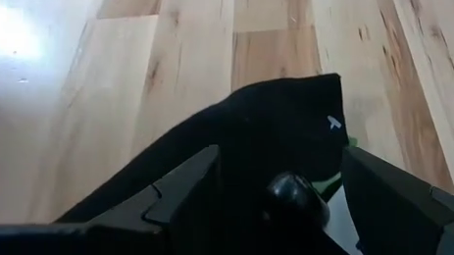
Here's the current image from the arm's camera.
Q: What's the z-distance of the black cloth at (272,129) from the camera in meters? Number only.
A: 0.130
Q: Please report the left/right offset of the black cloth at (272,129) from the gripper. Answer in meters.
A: left: 0.004
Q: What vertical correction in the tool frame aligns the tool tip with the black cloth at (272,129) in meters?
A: up: 0.002
